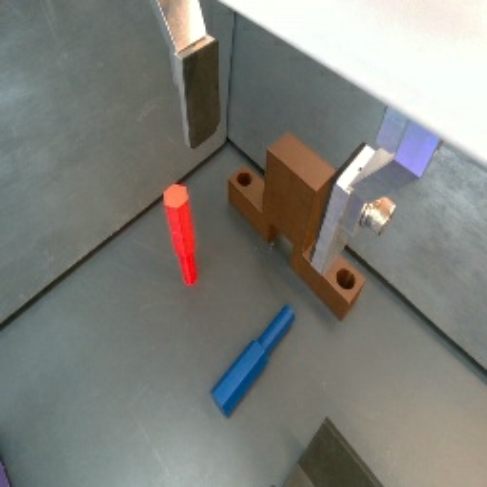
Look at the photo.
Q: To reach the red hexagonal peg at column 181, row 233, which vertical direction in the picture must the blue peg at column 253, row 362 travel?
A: Up
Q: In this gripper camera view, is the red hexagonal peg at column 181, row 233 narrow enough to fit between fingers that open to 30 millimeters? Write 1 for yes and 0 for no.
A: 1
